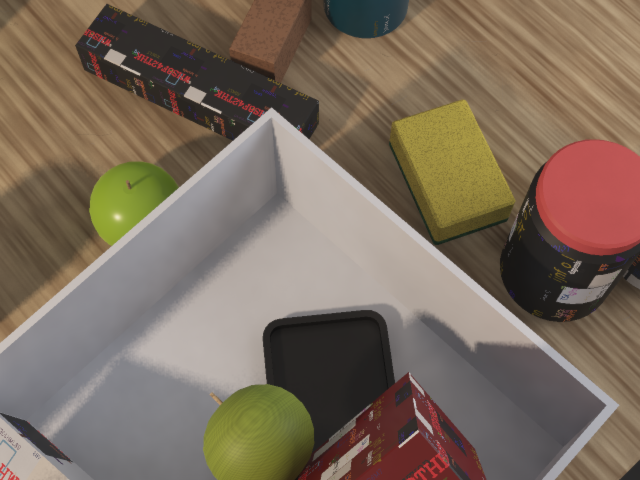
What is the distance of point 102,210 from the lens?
0.738 m

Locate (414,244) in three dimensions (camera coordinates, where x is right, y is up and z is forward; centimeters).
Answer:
(6.2, -0.3, 66.5)

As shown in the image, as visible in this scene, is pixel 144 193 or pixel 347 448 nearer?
pixel 347 448

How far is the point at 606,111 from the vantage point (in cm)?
83.8

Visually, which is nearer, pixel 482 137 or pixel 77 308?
pixel 77 308

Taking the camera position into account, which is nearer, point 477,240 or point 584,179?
point 584,179

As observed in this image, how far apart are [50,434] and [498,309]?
33.1 centimetres

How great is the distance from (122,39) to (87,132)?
8.1cm

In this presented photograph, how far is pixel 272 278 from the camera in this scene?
2.538 ft

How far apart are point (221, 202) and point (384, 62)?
0.216 metres

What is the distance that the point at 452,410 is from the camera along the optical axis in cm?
73.3

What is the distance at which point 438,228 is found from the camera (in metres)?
0.761

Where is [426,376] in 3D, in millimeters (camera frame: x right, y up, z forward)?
(78, -100, 743)

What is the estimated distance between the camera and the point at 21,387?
0.684m

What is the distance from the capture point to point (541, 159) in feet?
2.690

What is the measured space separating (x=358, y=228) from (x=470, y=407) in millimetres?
154

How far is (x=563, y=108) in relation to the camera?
839 mm

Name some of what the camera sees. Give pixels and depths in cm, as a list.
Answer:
- box [187, 76]: 80.5 cm
- jar [574, 231]: 64.2 cm
